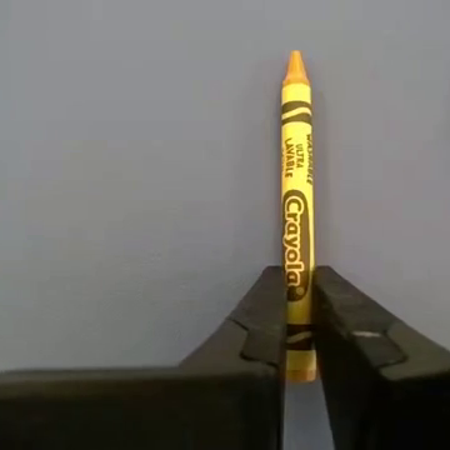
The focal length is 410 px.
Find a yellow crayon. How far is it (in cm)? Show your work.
Location: (295, 188)
Endpoints: (295, 50), (300, 381)
Apparent size = sqrt((300 - 295)**2 + (381 - 50)**2) = 331 px
Real size ~ 9.1 cm
Distance from the camera = focal length * real size / apparent size = 410 * 9.1 / 331 = 11.3 cm
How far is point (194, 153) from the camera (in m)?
0.11
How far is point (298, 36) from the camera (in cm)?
12.2
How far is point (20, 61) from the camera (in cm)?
11.6
